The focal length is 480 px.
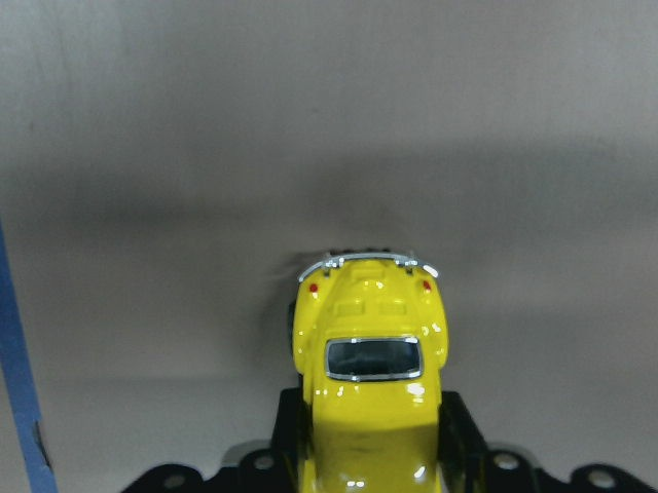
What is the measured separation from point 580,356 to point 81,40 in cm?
18.5

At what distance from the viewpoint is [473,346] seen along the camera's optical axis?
16.2 cm

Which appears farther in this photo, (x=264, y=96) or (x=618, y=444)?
(x=618, y=444)

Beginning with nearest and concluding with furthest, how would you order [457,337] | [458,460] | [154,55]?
[458,460] → [154,55] → [457,337]

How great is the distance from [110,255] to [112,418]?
6.2 cm

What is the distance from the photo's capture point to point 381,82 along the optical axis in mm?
136

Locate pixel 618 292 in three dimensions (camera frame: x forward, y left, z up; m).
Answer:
(0.156, -0.094, -0.014)

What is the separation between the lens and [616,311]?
15.8cm

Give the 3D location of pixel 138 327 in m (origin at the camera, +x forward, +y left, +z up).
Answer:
(0.160, 0.065, -0.026)

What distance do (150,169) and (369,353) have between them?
85mm

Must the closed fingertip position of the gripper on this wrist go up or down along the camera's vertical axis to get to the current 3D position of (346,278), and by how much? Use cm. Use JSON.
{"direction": "up", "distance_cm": 4.9}

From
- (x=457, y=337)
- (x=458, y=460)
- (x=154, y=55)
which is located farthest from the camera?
(x=457, y=337)

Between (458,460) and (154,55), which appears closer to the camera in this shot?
(458,460)

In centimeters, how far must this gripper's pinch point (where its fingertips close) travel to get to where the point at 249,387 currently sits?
4.3

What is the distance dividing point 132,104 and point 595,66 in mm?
133

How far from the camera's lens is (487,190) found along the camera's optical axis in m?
0.146

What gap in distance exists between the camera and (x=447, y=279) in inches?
6.10

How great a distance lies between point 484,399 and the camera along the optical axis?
169mm

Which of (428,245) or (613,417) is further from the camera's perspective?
(613,417)

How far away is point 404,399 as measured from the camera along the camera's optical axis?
0.404 feet

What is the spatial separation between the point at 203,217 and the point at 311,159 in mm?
38

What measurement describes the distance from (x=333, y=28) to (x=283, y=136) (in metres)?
0.033

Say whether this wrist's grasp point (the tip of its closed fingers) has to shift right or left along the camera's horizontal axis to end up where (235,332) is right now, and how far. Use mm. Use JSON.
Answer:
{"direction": "left", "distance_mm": 45}

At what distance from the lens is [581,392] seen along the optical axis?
0.551ft

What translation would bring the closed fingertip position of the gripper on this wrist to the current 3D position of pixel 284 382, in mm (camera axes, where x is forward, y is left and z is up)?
(6, 29, 11)

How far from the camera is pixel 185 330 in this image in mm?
160

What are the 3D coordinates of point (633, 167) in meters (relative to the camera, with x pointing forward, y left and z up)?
(0.144, -0.091, 0.024)
